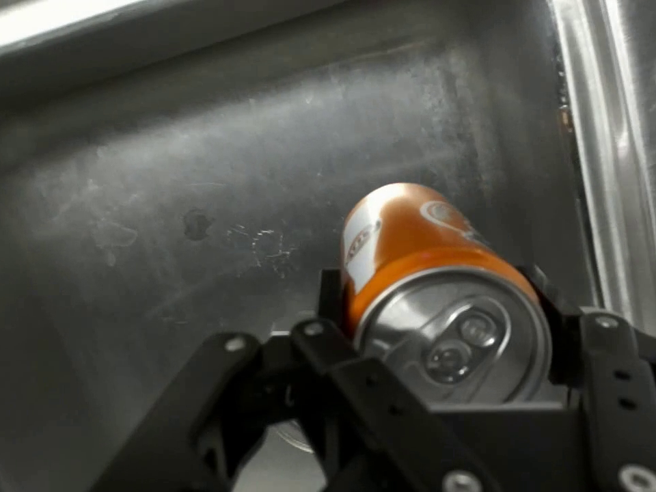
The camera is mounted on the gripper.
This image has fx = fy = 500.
- How far off is the spot at pixel (344,294) from the spot at pixel (456,303)? (Unit: cm) Answer in a sentence.
- A straight line from the spot at pixel (456,303) to the spot at pixel (344,294) would be 3.4 centimeters long.
- Would you say the spot at pixel (344,294) is behind the spot at pixel (196,330), depth-wise, from the camera's view?
- No.
- Find the depth of the spot at pixel (176,139). (Unit: cm) Answer in a sentence.
- The distance from the camera to the spot at pixel (176,139) is 35.6 centimeters.
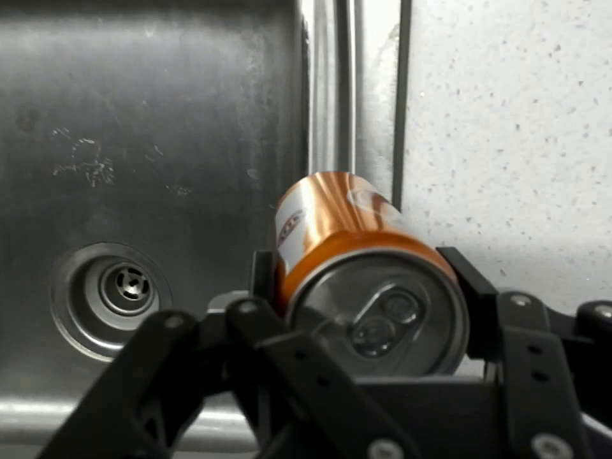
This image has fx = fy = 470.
- How far off is the spot at pixel (323,143) from the spot at pixel (519,442)? (Unit: cm) Answer in a sentence.
- A straight line from the spot at pixel (519,442) to the spot at pixel (323,143) would be 20.4 centimeters long.
- Would you say the spot at pixel (519,442) is behind the spot at pixel (342,109), depth-wise, from the camera's view?
- No.
- Find the depth of the spot at pixel (579,71). (Unit: cm) Answer in a sentence.
- The distance from the camera to the spot at pixel (579,71) is 25.3 centimeters.
